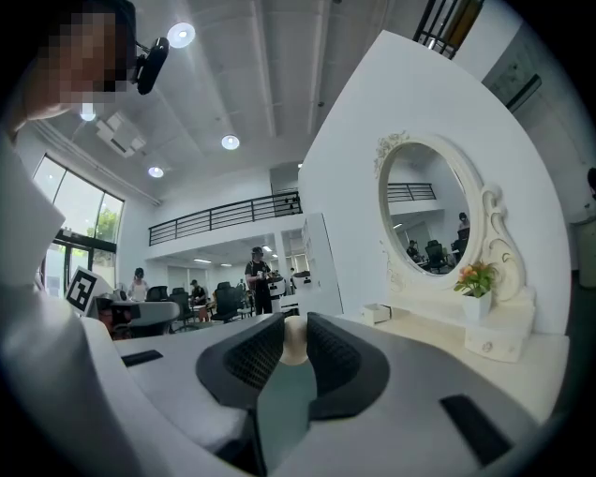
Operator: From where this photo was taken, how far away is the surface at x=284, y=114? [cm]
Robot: about 429.1 cm
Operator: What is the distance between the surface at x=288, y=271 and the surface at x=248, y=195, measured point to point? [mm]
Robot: about 3064 mm
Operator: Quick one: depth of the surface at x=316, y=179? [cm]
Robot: about 213.4 cm
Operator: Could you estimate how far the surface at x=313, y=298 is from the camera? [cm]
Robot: about 181.8 cm
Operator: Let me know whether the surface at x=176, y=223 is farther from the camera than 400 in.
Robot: no
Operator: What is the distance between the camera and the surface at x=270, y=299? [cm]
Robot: about 282.6 cm
